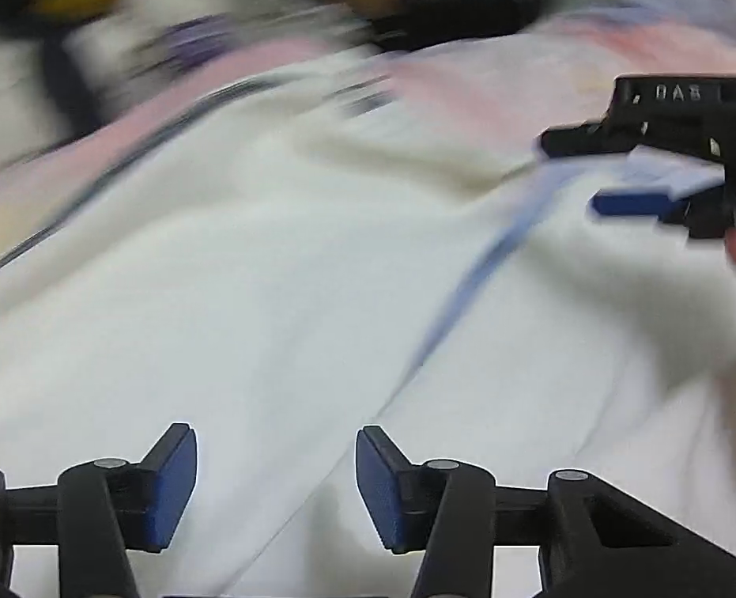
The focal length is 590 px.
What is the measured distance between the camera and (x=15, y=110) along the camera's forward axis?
2.320ft

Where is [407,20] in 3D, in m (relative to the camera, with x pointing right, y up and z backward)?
(0.080, 0.474, -0.941)

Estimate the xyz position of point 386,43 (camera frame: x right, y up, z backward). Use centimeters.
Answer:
(4.3, 43.8, -96.1)

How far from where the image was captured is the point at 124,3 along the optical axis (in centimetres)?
81.2

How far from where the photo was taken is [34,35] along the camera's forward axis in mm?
772

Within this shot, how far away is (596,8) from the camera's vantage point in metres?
0.831

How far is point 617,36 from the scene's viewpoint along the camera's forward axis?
77.2cm

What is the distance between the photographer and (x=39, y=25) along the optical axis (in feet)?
2.578

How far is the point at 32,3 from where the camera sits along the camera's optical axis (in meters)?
0.815

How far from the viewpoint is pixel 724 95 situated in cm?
20.5

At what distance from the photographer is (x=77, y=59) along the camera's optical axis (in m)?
0.753
